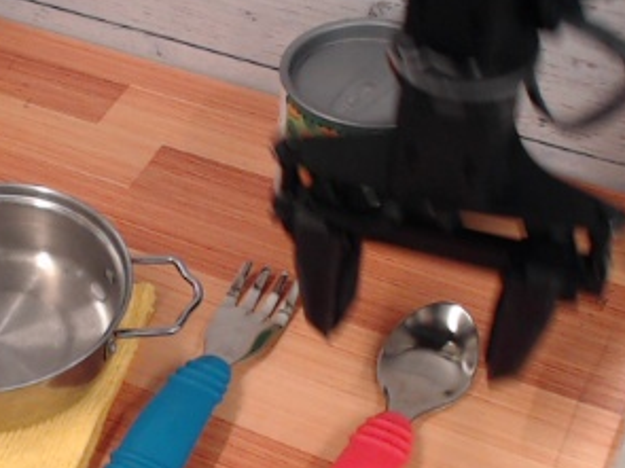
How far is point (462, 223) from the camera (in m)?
0.386
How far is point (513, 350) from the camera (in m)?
0.391
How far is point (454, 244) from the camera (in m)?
0.384
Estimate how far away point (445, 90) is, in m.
0.331
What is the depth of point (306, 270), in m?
0.401
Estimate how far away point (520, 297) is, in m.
0.375
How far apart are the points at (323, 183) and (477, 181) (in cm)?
5.1
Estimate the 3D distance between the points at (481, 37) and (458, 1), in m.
0.011
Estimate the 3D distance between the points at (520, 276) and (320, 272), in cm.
6.1
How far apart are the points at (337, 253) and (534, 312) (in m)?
0.060
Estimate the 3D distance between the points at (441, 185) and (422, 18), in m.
0.052
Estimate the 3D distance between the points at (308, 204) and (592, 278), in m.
0.085
